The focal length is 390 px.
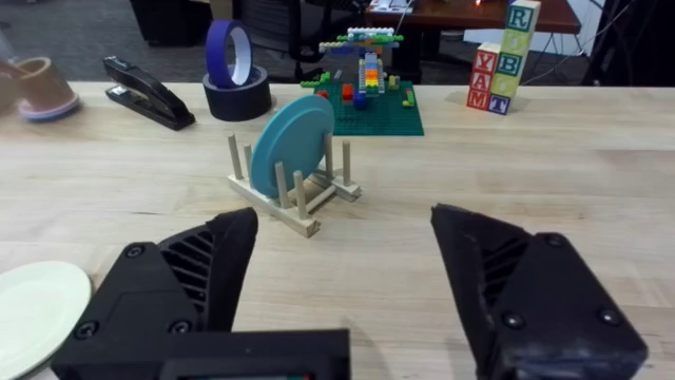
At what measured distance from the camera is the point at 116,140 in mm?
523

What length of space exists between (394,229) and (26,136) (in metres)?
0.53

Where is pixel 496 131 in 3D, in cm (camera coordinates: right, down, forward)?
(20.9, -7.2, 52.4)

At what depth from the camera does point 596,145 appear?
496 mm

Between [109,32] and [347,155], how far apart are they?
3.88m

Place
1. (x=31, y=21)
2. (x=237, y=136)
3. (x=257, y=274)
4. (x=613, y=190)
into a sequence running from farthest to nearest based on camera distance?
(x=31, y=21)
(x=237, y=136)
(x=613, y=190)
(x=257, y=274)

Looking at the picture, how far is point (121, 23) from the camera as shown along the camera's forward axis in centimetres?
357.9

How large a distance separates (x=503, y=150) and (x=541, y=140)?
6.0 centimetres

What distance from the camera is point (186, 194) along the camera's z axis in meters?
0.43

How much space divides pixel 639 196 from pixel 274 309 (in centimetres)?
40.2

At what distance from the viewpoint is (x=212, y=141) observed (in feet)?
1.70

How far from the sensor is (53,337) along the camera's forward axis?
0.978ft

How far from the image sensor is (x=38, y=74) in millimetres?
537

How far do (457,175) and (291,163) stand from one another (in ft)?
0.65

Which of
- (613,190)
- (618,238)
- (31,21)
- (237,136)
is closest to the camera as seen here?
(618,238)

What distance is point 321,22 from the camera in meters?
1.89

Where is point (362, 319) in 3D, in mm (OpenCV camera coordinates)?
(16, 109, 313)

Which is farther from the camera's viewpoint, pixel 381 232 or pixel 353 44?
pixel 353 44

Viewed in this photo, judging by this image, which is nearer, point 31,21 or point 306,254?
point 306,254

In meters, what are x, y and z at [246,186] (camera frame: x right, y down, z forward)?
(-0.105, 0.002, 0.423)

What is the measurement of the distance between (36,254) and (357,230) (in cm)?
31.1

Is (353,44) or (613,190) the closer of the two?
(613,190)

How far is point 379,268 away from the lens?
13.81 inches
